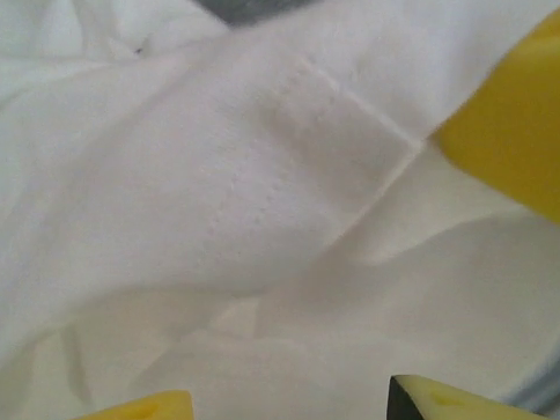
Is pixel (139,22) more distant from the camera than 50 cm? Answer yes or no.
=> no
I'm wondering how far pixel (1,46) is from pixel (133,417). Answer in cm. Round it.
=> Around 18 cm, point to point.
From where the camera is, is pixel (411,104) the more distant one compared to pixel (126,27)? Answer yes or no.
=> no
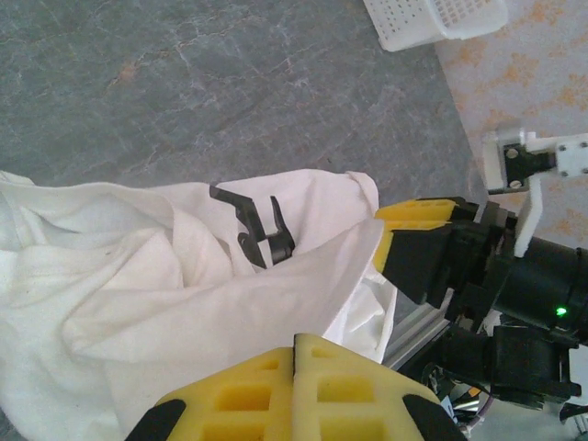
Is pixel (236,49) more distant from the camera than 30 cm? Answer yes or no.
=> yes
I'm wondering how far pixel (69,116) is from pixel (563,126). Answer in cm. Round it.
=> Around 70 cm, point to point.
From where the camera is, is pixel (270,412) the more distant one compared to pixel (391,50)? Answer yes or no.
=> no
